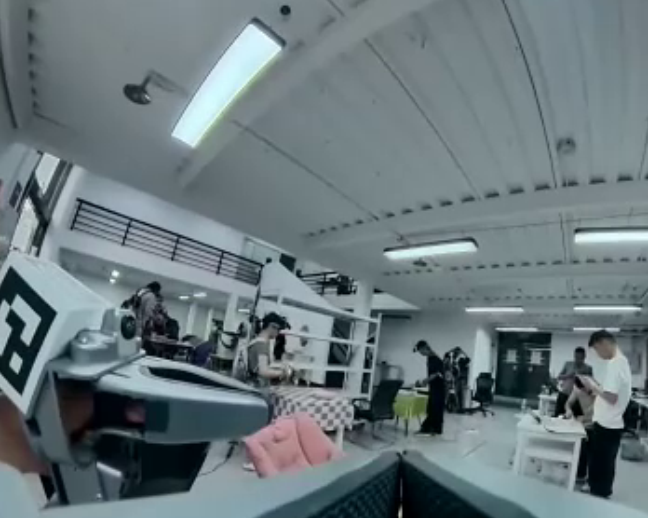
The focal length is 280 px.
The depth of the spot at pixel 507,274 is 3.77 m.
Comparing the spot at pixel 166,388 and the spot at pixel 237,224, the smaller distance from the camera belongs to the spot at pixel 166,388.
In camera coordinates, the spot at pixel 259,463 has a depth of 1.04 m.
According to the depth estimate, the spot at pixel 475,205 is 2.48 m from the camera.
